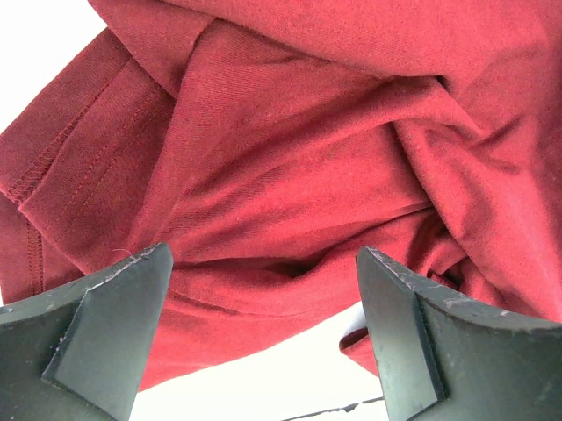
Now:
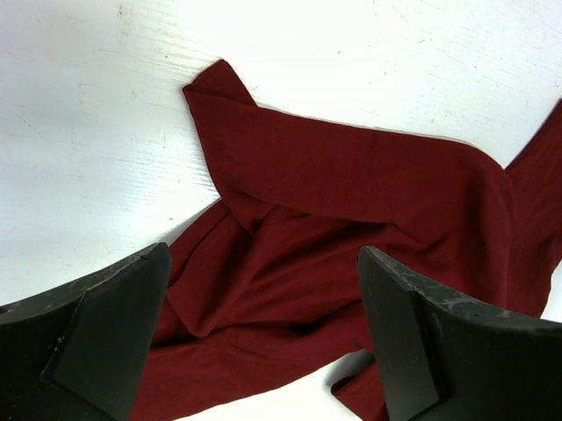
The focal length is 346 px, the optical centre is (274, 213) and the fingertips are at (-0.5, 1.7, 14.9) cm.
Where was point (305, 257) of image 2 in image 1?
[288, 147]
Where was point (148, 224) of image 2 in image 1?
out of view
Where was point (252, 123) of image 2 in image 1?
out of view
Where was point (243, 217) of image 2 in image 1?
[153, 59]
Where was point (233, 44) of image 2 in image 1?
out of view
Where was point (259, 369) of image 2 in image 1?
[230, 329]
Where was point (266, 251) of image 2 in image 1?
[212, 134]
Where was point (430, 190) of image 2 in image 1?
[513, 19]
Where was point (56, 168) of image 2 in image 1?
out of view
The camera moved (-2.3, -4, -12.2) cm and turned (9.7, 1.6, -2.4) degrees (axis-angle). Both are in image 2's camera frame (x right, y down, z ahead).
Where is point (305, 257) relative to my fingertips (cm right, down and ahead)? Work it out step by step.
Same point in image 1: (288, 147)
Lens distortion: small
With the camera's turn undone = (288, 147) rotated by (-9.7, -1.6, 2.4) degrees = (280, 207)
Parallax in y = 207 − 257 = -50 px
Pixels from centre = 207 − 213 = -6 px
Depth = (focal length × move down − pixels from centre × move ahead) ÷ parallax = (346 × (-4) − (-6) × (-12.2)) ÷ (-50) = (-1384 − 73.2) ÷ (-50) = -1457.2 ÷ (-50) = 29.1 cm
Right of the camera = (x − centre x) × depth ÷ focal length = (305 − 274) × 29.1 ÷ 346 = 2.6 cm
Down from the camera = (y − centre y) × depth ÷ focal length = (257 − 213) × 29.1 ÷ 346 = 3.7 cm
From the fingertips = (right, down, depth) − fingertips = (2.6, 3.7, 29.1) − (-0.5, 1.7, 14.9) = (3.1, 2.0, 14.2) cm
Between the fingers? no
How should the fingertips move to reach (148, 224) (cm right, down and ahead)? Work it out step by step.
Same point in image 1: out of view, so can't triangulate
Depth ≈ 24.6 cm
Right of the camera = (x − centre x) × depth ÷ focal length = (148 − 274) × 24.6 ÷ 346 = -9.0 cm
Down from the camera = (y − centre y) × depth ÷ focal length = (224 − 213) × 24.6 ÷ 346 = 0.8 cm
From the fingertips = (right, down, depth) − fingertips = (-9.0, 0.8, 24.6) − (-0.5, 1.7, 14.9) = (-8.5, -0.9, 9.7) cm
Between the fingers? no
